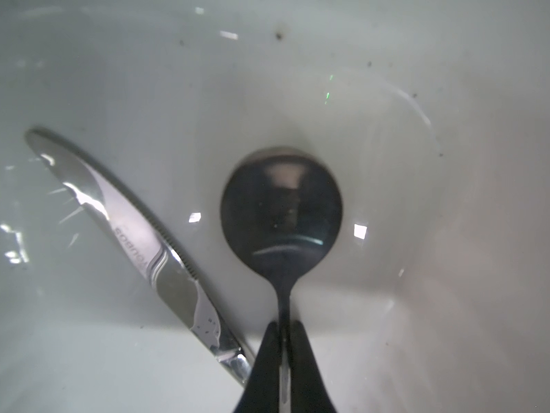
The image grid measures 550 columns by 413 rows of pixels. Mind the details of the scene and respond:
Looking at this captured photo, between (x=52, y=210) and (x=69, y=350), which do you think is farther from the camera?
(x=69, y=350)

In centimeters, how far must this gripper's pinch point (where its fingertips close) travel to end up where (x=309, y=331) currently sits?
1.0

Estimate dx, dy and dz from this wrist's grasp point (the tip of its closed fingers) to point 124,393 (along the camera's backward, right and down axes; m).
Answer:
(-0.016, -0.072, 0.030)

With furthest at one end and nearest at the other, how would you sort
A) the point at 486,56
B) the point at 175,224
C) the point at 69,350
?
the point at 69,350 → the point at 175,224 → the point at 486,56

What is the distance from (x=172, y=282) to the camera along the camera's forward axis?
8.4 cm

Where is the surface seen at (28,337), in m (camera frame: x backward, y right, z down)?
(-0.094, -0.094, 0.047)

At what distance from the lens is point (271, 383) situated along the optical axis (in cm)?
6.5

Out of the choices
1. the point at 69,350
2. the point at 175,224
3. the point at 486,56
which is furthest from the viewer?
the point at 69,350

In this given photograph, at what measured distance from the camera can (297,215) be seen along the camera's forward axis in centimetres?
7.0

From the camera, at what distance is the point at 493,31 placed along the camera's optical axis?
0.166ft

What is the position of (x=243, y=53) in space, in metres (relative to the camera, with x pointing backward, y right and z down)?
(-0.055, -0.007, -0.034)

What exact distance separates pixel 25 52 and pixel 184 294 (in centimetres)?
7.4

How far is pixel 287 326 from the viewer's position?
90mm

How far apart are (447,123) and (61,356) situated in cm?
15.8

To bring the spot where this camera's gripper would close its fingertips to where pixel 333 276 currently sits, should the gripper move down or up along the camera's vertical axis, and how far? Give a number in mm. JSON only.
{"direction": "up", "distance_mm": 26}

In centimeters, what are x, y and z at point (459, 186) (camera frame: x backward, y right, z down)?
(-6.7, 5.6, -0.6)

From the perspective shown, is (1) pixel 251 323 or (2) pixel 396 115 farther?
(1) pixel 251 323

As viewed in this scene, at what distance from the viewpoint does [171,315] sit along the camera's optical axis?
91mm

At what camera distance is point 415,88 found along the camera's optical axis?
0.056 m

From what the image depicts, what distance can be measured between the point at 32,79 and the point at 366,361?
0.143 metres

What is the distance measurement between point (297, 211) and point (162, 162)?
40mm

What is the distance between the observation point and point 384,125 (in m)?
0.060

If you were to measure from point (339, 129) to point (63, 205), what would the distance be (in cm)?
8.2

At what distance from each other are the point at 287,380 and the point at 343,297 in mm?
36

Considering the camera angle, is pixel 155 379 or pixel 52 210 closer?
pixel 52 210

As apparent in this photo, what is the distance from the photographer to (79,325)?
92 millimetres

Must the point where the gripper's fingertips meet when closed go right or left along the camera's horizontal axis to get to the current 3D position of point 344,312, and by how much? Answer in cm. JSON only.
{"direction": "right", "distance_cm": 2.3}
